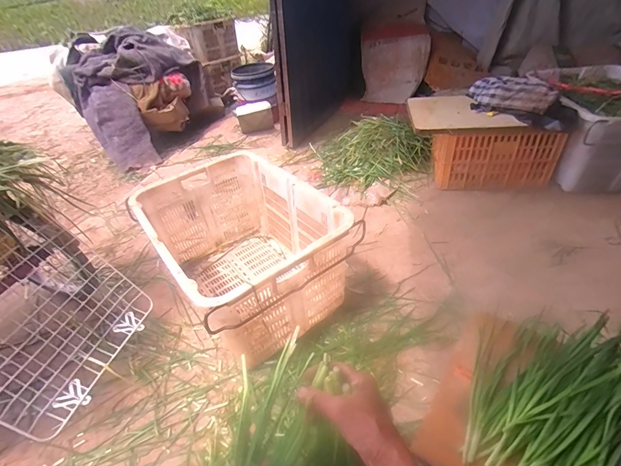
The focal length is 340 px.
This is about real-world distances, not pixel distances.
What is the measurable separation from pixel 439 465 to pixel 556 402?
0.766 feet

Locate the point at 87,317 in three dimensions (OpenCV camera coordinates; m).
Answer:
(-0.653, 0.247, 0.990)

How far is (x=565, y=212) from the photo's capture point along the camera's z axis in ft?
5.04

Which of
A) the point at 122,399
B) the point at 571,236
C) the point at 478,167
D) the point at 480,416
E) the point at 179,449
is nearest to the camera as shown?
the point at 480,416

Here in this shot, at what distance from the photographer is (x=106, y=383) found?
41.58 inches

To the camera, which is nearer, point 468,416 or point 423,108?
point 468,416

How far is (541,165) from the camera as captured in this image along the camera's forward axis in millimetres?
1616

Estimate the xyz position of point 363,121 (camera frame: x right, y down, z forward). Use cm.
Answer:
(34.1, -71.5, 217.0)

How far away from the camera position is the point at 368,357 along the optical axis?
40.22 inches

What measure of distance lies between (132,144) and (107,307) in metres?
1.67

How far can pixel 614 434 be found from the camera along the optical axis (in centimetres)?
54.0

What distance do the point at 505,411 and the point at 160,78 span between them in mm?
2752

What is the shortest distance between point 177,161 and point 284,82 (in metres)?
0.94

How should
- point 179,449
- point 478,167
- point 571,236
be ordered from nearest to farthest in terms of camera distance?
point 179,449
point 571,236
point 478,167

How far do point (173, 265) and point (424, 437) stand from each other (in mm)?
682

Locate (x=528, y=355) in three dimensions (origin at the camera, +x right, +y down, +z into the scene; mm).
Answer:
(429, 242, 664)

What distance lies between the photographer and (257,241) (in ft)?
5.02

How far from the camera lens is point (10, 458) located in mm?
919

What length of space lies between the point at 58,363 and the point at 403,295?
1070 millimetres

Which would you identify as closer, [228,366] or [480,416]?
[480,416]

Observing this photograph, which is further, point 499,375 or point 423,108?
point 423,108

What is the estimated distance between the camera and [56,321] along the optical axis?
922 millimetres

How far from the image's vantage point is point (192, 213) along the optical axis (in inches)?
56.51
